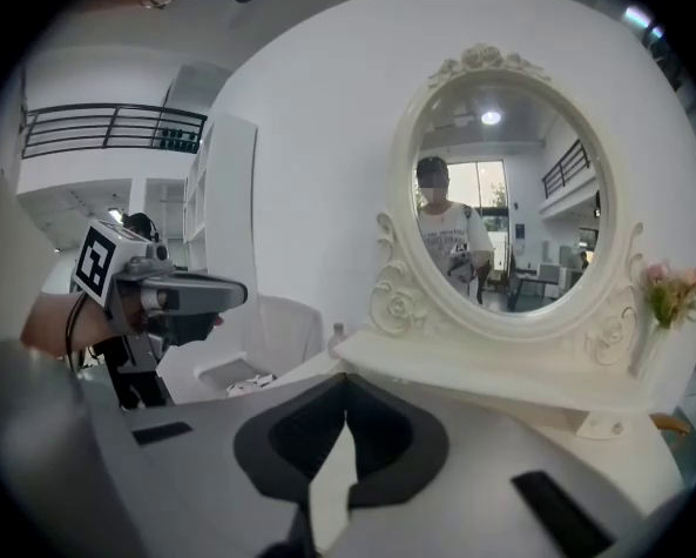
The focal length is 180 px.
Input: Report the depth value at pixel x=488, y=338. Roughly is fine.
Output: Approximately 12 in.
Input: Report the depth value at pixel x=377, y=219. Roughly is fine.
Output: Approximately 16 in.
Input: Report the depth value at pixel x=419, y=199. Roughly is fine.
Output: Approximately 15 in.
Input: Report the depth value at pixel x=365, y=222. Roughly is fine.
Output: Approximately 20 in.
Input: Report the depth value at pixel x=432, y=143. Roughly is fine.
Output: Approximately 13 in.
Input: Report the depth value at pixel x=240, y=372. Roughly is fine.
Output: Approximately 30 in.
